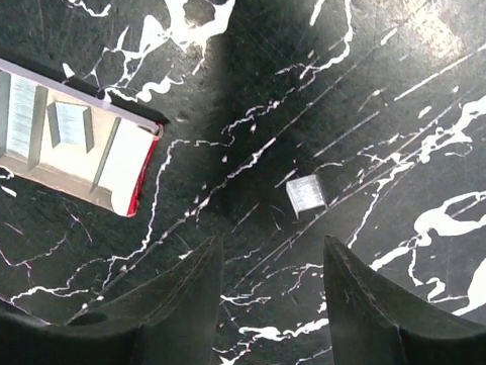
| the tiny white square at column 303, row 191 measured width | 0.5 in |
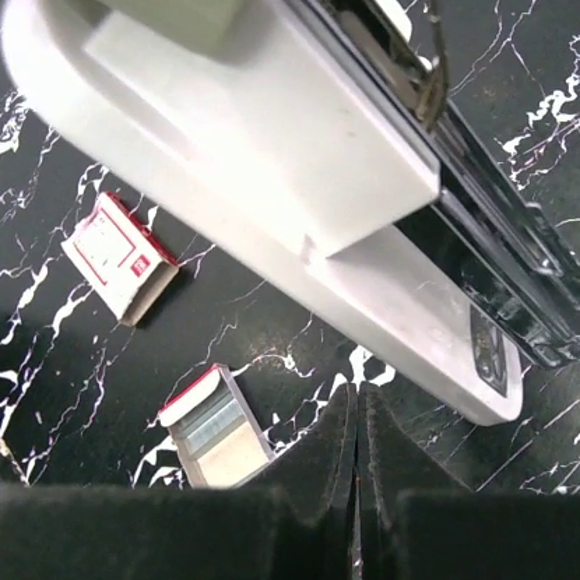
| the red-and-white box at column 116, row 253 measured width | 1.6 in |
